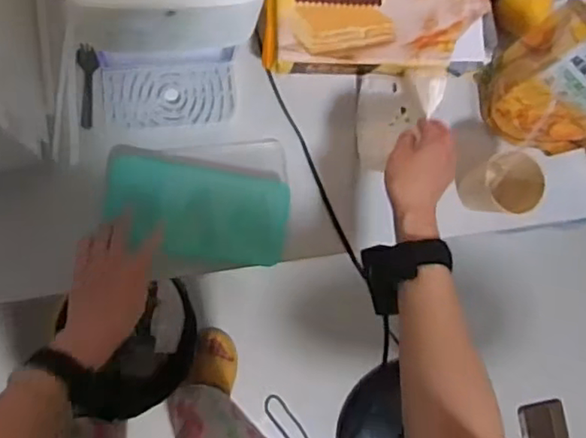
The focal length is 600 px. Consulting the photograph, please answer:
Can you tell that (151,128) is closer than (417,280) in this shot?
No

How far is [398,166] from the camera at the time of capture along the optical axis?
0.593 metres

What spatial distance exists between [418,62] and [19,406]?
54.7cm

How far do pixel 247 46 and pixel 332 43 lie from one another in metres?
0.099

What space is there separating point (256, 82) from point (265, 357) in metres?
0.807

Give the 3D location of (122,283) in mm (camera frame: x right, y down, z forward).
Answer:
(-167, 63, 577)

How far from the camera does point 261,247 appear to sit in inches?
27.37

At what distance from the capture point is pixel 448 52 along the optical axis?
27.99 inches

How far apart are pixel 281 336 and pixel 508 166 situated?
776 millimetres

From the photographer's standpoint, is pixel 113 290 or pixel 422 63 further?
pixel 422 63

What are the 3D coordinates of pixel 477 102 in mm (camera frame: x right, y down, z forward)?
(231, -147, 776)

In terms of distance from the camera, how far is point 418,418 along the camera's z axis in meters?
0.492

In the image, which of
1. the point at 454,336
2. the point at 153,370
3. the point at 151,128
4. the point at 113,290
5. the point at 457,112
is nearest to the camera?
the point at 454,336

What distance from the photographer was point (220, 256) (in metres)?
0.694

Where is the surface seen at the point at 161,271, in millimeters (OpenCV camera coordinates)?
(-151, 61, 682)

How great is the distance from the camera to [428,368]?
503 millimetres

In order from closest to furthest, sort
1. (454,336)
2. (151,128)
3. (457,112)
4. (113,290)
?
(454,336) < (113,290) < (151,128) < (457,112)

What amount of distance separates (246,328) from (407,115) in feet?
2.510

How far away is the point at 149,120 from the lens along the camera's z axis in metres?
0.684

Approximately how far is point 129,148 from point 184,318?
1.601 feet

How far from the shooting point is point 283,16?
0.679 metres

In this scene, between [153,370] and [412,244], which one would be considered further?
[153,370]

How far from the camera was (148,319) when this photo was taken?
1.105 m
